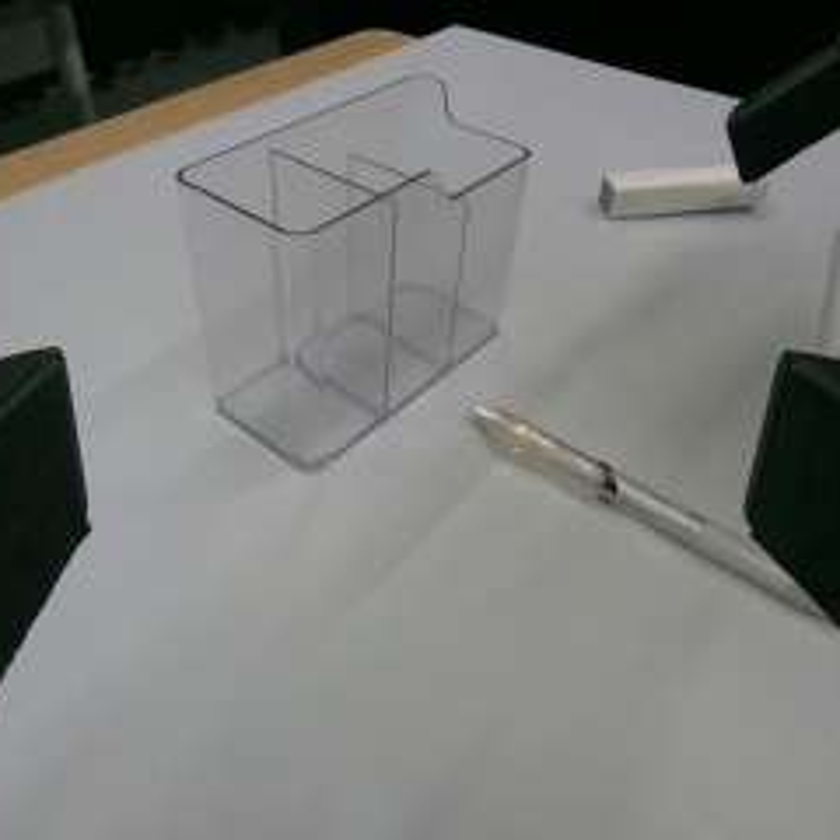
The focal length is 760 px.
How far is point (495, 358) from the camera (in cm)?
34.1
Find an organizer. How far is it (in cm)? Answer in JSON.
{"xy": [351, 215], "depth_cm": 22.9}
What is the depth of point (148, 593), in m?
0.251
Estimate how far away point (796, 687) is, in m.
0.227
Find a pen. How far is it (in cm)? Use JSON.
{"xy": [579, 474], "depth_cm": 28.2}
